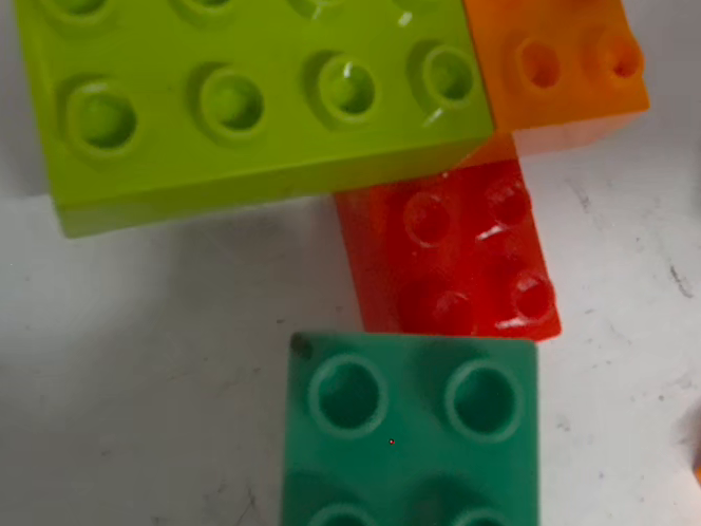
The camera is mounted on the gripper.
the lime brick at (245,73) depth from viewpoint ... 9.7 centimeters.
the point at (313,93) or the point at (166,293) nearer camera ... The point at (313,93).
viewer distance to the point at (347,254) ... 13.8 centimeters.
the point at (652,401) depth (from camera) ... 15.6 centimeters.
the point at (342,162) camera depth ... 10.4 centimeters.
